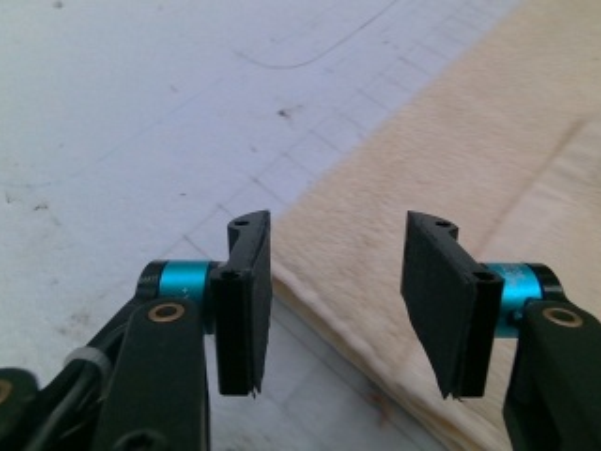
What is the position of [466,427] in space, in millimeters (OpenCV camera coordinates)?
(52, 63, 126)

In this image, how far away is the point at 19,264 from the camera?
149 millimetres

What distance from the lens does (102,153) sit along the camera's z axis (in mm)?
178

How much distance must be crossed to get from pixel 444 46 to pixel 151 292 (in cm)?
22.4

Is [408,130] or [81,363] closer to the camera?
[81,363]

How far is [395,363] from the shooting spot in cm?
13.9

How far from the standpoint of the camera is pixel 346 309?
0.488 ft

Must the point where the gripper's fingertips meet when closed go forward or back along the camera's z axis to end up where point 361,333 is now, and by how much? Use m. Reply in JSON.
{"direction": "forward", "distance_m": 0.031}

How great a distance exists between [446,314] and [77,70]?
0.697ft

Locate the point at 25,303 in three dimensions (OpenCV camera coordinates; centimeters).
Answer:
(-9.7, 2.8, 14.2)

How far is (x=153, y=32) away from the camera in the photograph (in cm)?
22.5

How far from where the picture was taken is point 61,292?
0.475ft

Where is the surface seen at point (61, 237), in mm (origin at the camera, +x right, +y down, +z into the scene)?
(-93, 5, 156)

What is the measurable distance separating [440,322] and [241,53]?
188 mm

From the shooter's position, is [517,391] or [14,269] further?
[14,269]

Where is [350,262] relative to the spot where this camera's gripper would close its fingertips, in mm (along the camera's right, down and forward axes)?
(10, 8, 46)

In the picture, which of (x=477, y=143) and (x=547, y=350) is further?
(x=477, y=143)

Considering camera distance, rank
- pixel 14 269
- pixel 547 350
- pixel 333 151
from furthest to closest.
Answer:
pixel 333 151 → pixel 14 269 → pixel 547 350

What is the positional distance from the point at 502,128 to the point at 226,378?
18.6 centimetres

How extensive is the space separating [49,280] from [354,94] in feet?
0.525

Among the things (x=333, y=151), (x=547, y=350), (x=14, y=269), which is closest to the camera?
(x=547, y=350)

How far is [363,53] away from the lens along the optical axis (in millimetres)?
226

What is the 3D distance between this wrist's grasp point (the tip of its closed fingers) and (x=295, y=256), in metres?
0.048

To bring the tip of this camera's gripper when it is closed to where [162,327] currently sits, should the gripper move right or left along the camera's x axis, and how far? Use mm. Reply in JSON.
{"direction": "left", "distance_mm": 32}

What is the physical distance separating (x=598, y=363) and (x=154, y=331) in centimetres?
6.7

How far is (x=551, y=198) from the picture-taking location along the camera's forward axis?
0.601ft

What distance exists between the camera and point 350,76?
0.216 metres
